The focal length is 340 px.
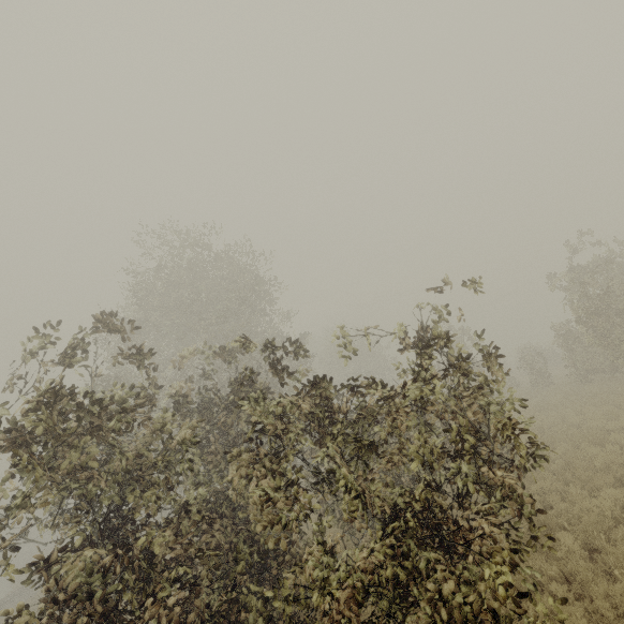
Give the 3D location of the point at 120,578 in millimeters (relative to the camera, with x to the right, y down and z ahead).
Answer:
(-2747, 3823, 5084)

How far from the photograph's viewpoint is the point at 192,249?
20.5m

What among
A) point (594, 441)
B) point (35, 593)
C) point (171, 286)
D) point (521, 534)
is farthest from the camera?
point (35, 593)

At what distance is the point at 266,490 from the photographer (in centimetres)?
430

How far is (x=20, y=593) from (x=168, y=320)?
29289mm

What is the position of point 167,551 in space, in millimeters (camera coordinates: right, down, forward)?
(-2298, 3818, 5617)

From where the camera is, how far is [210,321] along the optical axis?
59.4ft

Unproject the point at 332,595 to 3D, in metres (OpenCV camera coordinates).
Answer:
(0.25, 3.34, 4.12)

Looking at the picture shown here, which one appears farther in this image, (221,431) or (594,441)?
(594,441)

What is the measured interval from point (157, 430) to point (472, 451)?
535cm

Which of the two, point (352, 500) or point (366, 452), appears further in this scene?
point (366, 452)

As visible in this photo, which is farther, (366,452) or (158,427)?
(158,427)

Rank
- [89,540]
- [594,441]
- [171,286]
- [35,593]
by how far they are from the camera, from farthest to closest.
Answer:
1. [35,593]
2. [171,286]
3. [594,441]
4. [89,540]

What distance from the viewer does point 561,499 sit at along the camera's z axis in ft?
31.3

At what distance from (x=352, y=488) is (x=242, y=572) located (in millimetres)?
3257

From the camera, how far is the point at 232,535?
808 centimetres

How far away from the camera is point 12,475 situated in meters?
5.31

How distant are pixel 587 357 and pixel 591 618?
17.5 m

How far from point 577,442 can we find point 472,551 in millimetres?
10916

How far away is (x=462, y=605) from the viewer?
13.1 ft

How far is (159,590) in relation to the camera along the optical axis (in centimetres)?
541

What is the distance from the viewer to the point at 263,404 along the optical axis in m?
5.34
